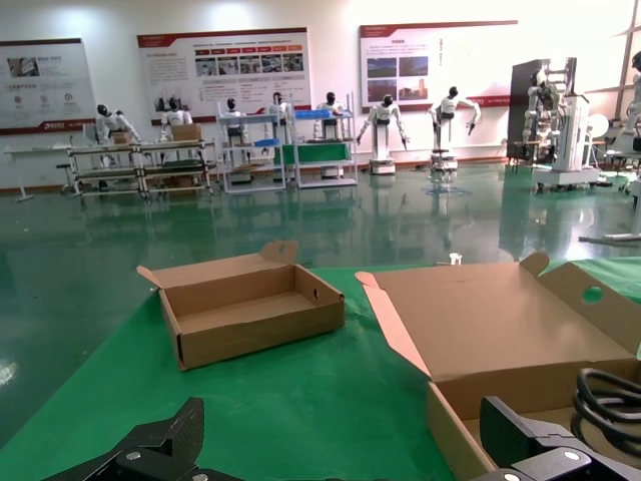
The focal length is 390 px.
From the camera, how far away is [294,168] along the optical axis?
5.129m

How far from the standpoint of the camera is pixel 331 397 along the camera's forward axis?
46.3 centimetres

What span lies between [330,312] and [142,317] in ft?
1.080

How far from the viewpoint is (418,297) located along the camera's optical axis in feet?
1.798

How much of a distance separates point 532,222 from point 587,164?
1.963 meters

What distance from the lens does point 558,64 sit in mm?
5176

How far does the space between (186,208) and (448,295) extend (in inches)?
168.23

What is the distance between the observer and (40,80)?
517.1cm

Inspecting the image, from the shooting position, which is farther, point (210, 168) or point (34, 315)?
point (210, 168)

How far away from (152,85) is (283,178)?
227.4 centimetres

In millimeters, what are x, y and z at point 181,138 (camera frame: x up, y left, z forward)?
(1283, 1750, 5042)

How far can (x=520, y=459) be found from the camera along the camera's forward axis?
0.415ft

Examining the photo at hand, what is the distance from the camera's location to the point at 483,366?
0.399 meters

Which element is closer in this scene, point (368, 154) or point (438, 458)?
point (438, 458)

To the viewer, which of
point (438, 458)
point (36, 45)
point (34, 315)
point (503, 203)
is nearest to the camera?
point (438, 458)

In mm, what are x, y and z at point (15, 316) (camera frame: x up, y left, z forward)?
(-448, 1745, 2243)

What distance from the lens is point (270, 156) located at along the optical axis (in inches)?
207.71

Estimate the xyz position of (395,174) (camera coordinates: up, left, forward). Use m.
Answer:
(0.907, -1.102, 5.608)

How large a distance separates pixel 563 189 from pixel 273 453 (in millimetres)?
5019

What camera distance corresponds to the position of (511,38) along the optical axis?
17.823 ft

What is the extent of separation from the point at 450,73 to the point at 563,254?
381.7cm

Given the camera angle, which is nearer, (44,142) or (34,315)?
(34,315)

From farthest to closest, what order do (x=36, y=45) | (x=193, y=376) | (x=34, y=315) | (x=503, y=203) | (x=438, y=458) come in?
(x=36, y=45), (x=503, y=203), (x=34, y=315), (x=193, y=376), (x=438, y=458)
